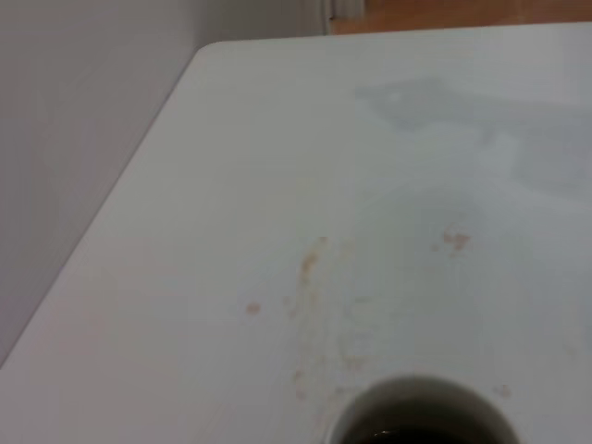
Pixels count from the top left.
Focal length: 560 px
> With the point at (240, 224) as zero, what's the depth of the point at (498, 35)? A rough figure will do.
~0.15m
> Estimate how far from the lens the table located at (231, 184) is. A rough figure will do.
~0.50m
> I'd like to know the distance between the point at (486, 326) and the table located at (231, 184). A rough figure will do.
~0.25m
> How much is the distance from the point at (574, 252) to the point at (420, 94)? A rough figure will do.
~0.23m
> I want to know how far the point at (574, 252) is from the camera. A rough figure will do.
~0.39m
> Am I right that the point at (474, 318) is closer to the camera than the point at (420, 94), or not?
Yep
